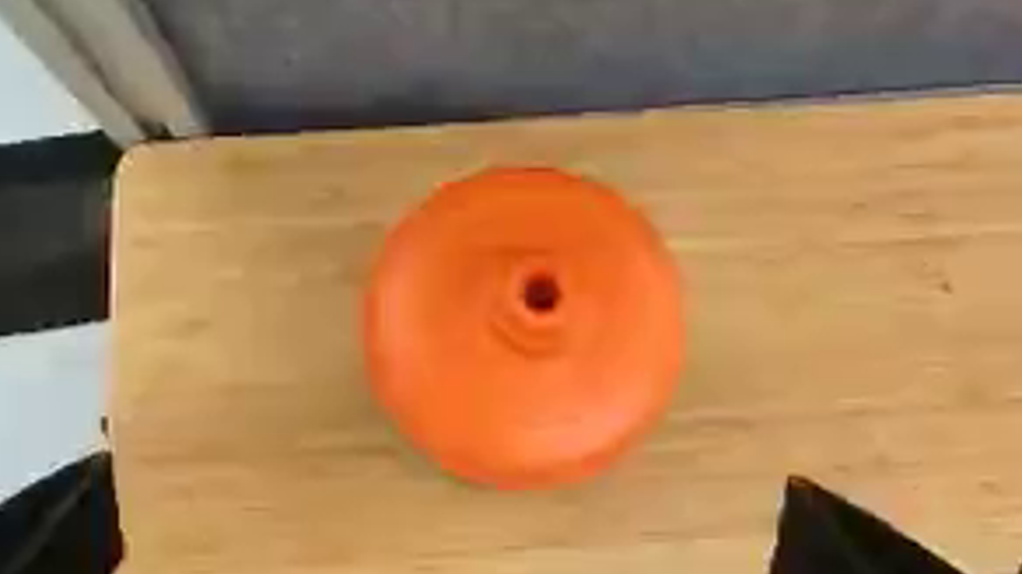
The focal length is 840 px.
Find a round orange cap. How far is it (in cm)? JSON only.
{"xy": [519, 323], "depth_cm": 15.6}
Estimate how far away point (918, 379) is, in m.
0.371
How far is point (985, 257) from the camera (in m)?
0.383
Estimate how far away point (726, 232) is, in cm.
38.4
